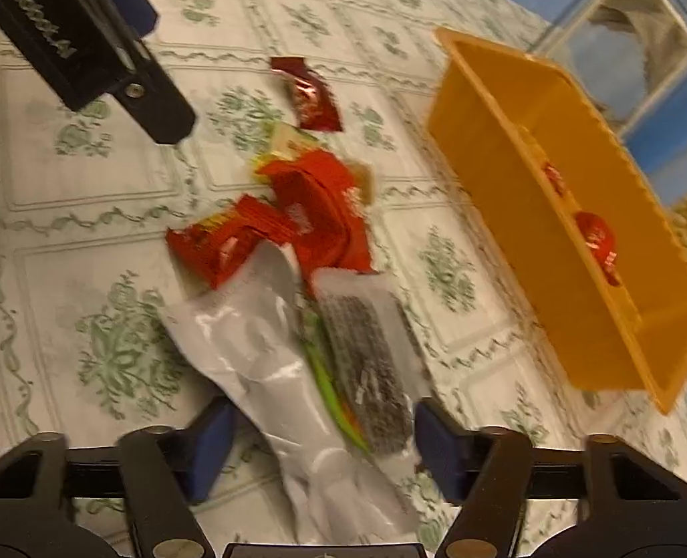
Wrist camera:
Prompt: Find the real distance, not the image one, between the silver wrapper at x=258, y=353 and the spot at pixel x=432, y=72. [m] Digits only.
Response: 0.322

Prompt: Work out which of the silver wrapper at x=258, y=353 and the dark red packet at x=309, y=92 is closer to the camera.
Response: silver wrapper

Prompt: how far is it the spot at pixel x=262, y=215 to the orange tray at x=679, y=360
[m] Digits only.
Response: 0.274

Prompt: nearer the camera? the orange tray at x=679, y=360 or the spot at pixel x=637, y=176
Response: orange tray at x=679, y=360

